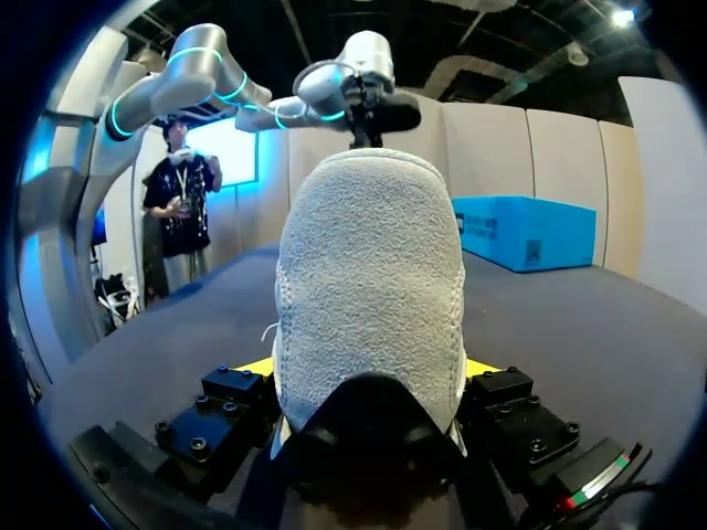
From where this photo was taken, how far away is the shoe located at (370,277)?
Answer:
It's about 2.5 in away.
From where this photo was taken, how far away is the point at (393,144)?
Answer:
It's about 60.4 in away.
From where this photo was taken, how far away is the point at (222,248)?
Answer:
It's about 68.4 in away.
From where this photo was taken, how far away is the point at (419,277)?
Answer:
It's about 2.5 in away.
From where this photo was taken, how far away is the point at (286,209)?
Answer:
It's about 73.4 in away.
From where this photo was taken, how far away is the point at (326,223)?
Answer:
It's about 2.6 in away.
